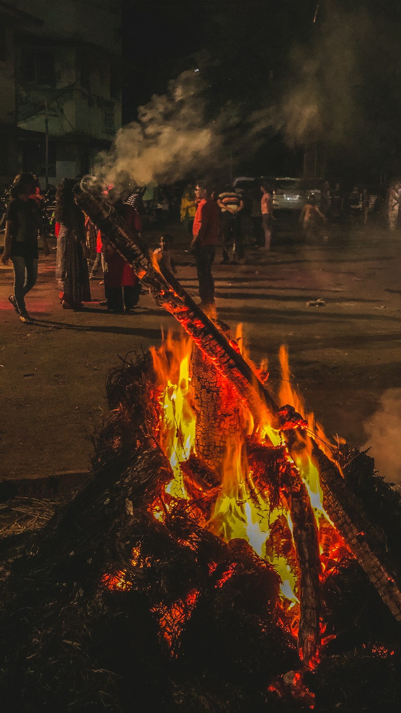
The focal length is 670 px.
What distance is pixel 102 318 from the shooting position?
10344mm

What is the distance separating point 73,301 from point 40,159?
33.1m

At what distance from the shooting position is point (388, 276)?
54.4ft

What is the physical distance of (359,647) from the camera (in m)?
2.73

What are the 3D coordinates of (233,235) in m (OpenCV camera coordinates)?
(0.93, -3.36, 18.56)

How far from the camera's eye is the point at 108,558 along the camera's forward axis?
290 centimetres

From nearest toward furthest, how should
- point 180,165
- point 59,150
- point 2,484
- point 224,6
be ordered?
point 2,484, point 180,165, point 224,6, point 59,150

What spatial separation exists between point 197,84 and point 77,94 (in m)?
36.2

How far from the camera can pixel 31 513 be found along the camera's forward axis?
4.11 metres

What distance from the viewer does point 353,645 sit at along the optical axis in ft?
9.07

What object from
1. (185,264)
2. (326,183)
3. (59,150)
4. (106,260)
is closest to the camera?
(106,260)

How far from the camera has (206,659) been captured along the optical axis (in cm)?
271

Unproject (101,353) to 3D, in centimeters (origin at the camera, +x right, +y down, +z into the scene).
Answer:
(-123, -4, 831)

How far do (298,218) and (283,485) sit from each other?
31.5m

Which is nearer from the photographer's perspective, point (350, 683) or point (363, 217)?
point (350, 683)

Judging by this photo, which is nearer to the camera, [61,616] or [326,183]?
[61,616]

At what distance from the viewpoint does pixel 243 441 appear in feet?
10.8

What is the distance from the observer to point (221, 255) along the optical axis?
67.7ft

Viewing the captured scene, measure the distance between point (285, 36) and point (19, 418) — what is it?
815 cm

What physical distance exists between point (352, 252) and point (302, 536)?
2041cm

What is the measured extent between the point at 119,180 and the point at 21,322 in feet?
11.7

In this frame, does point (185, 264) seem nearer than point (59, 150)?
Yes

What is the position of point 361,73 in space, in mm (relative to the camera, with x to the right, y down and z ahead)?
(2293, -4014, 9508)
